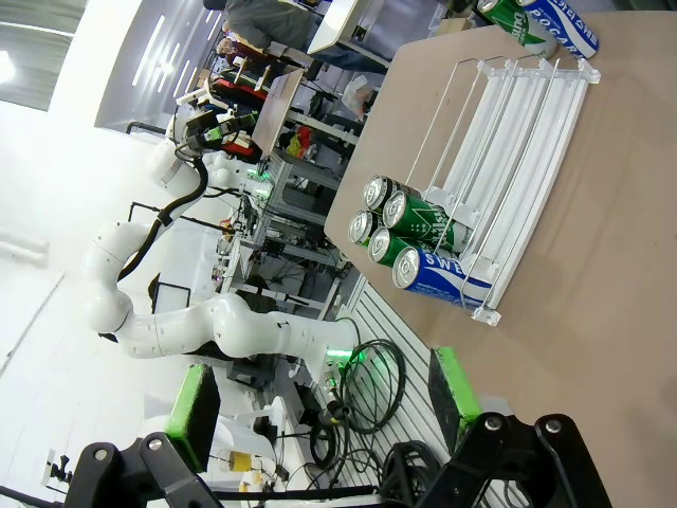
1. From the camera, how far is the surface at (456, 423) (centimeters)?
The surface at (456, 423) sits about 11.5 cm away.
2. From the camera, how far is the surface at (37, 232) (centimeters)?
The surface at (37, 232) sits about 327.6 cm away.
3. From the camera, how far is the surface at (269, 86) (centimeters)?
The surface at (269, 86) sits about 351.5 cm away.
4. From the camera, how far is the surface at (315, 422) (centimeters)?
The surface at (315, 422) sits about 111.3 cm away.
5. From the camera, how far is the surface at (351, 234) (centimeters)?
The surface at (351, 234) sits about 59.0 cm away.
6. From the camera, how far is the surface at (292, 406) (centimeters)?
The surface at (292, 406) sits about 120.6 cm away.
